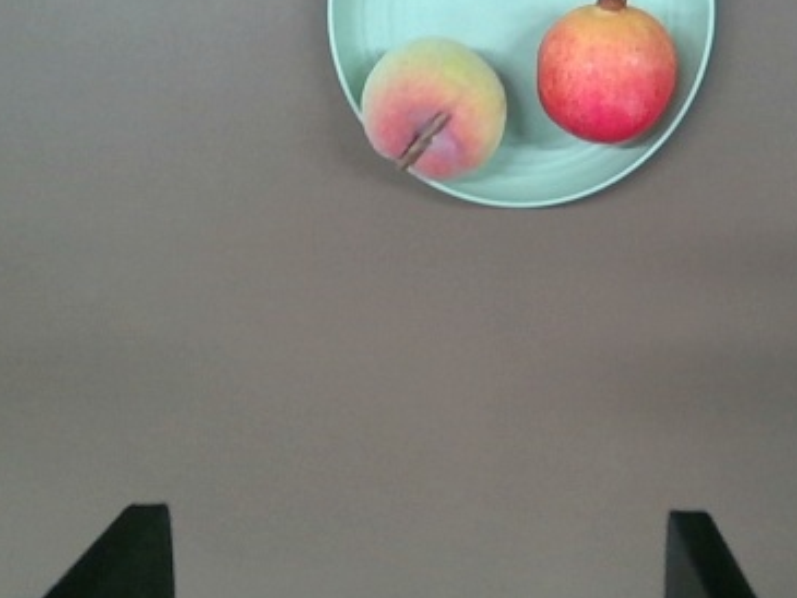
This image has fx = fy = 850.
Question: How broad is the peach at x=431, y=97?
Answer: 8.1 cm

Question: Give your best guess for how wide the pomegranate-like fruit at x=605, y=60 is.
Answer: 7.6 cm

